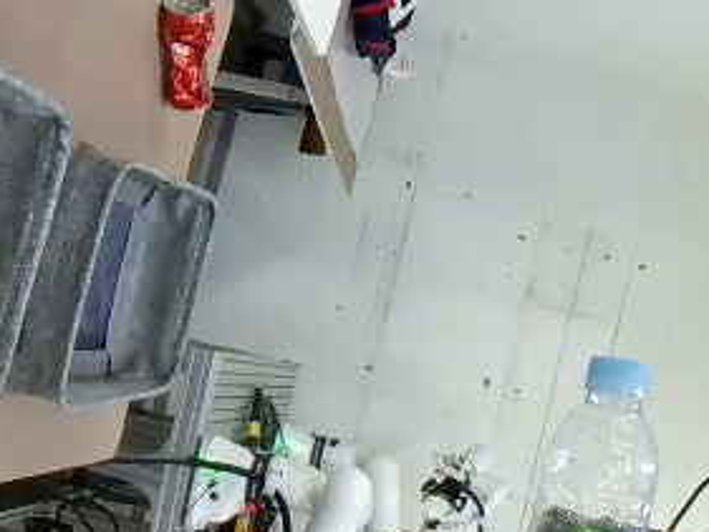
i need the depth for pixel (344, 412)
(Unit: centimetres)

379.1

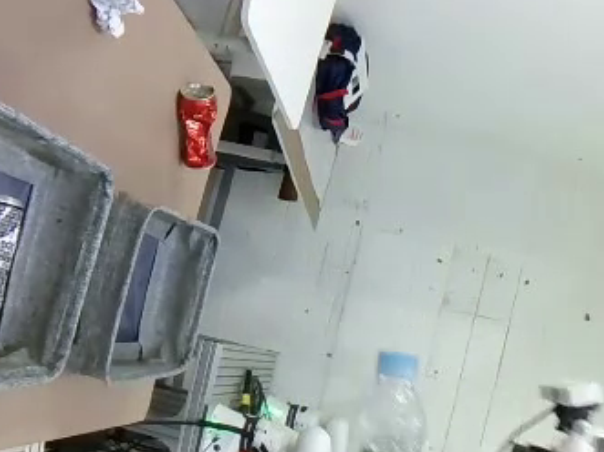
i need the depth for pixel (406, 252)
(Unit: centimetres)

378.8

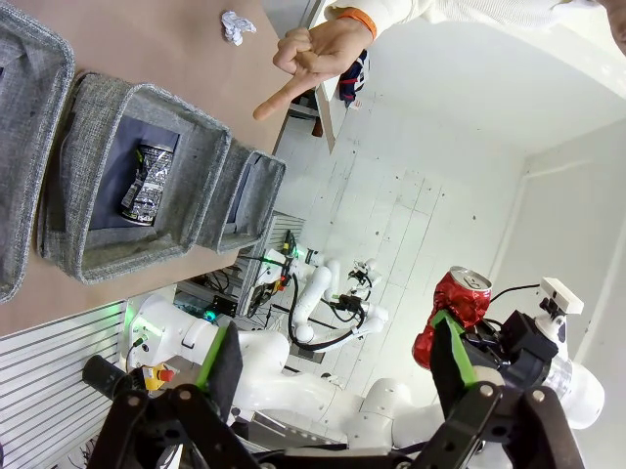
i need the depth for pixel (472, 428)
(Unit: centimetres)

8.0

